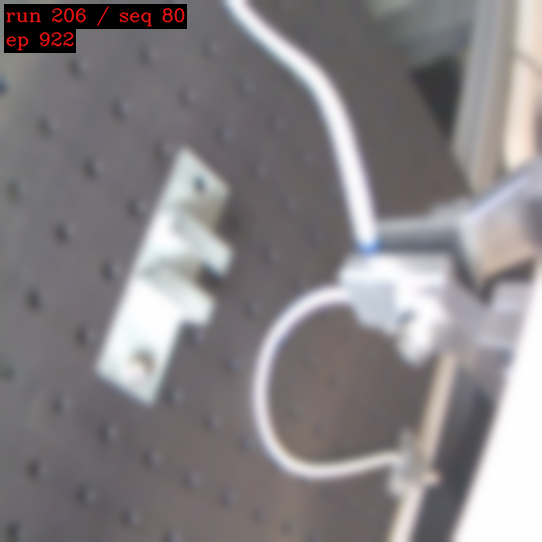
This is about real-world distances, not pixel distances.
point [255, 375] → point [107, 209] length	104 mm
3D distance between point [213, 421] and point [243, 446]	28 mm
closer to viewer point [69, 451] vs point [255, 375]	point [69, 451]
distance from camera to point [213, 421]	228 mm
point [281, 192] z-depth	251 mm
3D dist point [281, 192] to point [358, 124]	75 mm
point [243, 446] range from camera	246 mm
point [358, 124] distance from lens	288 mm
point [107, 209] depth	192 mm
